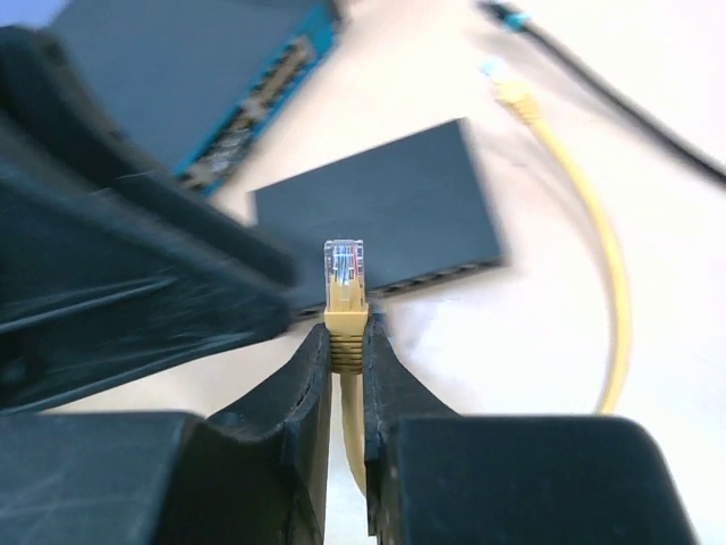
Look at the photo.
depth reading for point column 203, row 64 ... 36.0 cm
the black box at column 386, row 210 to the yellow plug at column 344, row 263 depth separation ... 15.0 cm
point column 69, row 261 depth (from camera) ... 11.2 cm
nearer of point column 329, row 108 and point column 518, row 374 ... point column 518, row 374
